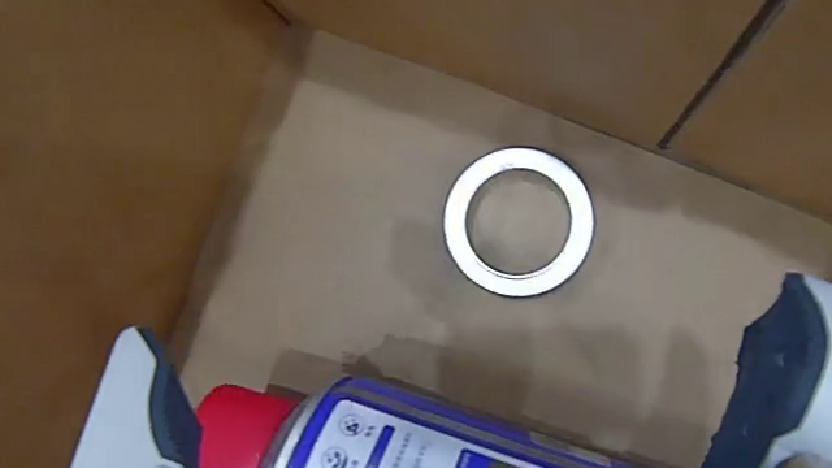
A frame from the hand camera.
Shove the white tape roll toward the red cap at pixel (x=239, y=420): does it go left or right in this picture? Left
Taking horizontal pixel position as a number rising toward the right, does the red cap at pixel (x=239, y=420) score higher than the white tape roll? No
